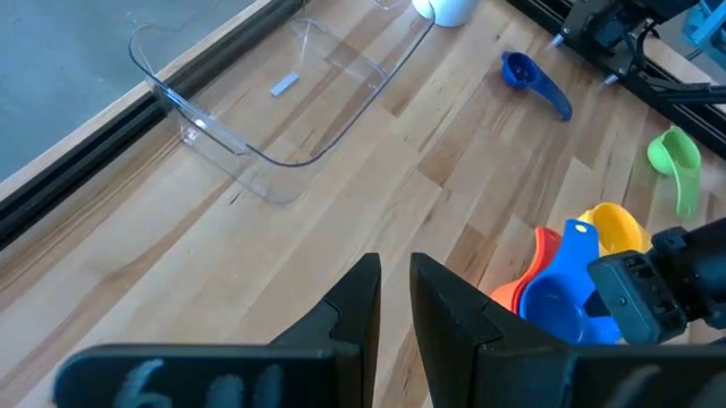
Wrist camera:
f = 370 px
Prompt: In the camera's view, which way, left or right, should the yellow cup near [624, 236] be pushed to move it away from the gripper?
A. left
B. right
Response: B

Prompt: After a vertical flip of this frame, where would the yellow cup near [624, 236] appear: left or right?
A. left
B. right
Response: B

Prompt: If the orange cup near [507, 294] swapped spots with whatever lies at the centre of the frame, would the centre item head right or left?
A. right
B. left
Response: A

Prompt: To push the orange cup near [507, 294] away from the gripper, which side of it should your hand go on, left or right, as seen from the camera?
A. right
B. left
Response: B

